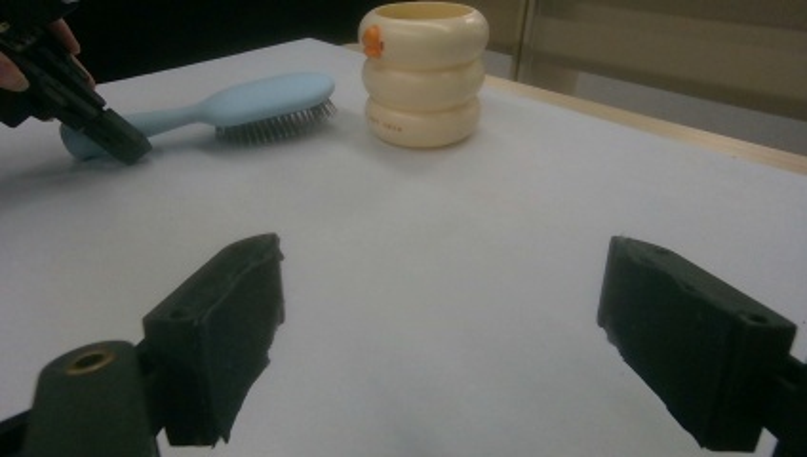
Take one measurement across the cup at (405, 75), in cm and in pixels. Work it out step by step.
Actual span ≈ 9.9 cm
Opposite edges: (362, 75), (484, 75)
Span in the image = 484 - 362 = 122 px
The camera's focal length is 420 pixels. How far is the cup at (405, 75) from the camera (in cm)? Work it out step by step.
Depth = focal length * actual span / span in the image = 420 * 9.9 / 122 = 34.1 cm
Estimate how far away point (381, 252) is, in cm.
25.1
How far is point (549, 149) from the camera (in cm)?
35.4
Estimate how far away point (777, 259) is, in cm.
24.3
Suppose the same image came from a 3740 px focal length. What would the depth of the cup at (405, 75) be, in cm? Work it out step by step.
Depth = focal length * actual span / span in the image = 3740 * 9.9 / 122 = 303.5 cm
